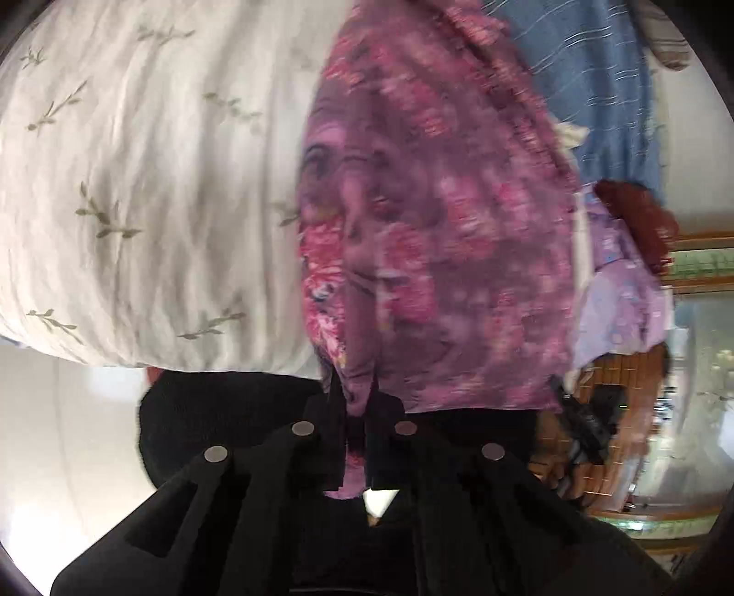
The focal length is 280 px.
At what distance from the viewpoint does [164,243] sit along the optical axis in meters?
0.078

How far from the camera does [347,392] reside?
0.097 meters

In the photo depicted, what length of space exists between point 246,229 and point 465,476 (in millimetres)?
104

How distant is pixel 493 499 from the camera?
0.050 meters

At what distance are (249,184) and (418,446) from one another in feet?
0.331

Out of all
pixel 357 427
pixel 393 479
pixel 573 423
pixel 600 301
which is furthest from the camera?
pixel 600 301

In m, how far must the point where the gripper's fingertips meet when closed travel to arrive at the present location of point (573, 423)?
0.477

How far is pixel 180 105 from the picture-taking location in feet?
0.228

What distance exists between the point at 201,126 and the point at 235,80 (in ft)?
0.079

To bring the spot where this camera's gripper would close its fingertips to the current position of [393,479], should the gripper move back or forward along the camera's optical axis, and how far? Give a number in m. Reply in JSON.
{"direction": "back", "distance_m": 0.062}

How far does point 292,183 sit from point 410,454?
0.328ft

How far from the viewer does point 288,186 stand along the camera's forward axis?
9.8 centimetres

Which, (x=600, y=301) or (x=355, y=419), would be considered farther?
(x=600, y=301)

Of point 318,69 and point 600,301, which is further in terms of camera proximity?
point 600,301

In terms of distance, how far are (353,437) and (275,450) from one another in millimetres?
32

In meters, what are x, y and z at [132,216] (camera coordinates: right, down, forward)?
(-0.076, -0.029, 0.070)

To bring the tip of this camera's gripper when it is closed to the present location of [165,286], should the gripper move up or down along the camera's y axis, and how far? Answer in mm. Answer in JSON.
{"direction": "up", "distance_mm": 40}

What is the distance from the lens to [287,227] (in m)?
0.101

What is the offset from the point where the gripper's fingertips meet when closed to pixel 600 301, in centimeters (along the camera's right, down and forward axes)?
(55.9, -3.6, 34.0)

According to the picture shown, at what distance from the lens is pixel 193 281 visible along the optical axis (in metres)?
0.085

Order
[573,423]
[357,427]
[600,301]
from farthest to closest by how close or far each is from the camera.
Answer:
[600,301], [573,423], [357,427]

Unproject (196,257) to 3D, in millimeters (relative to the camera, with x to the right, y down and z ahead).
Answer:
(-54, -15, 84)

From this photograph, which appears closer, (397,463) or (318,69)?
(397,463)

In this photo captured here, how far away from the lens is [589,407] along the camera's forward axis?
351 millimetres

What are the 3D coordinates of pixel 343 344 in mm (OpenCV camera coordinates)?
(-5, 16, 104)

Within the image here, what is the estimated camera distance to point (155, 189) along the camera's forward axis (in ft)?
0.242

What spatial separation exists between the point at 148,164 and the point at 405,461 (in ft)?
0.415
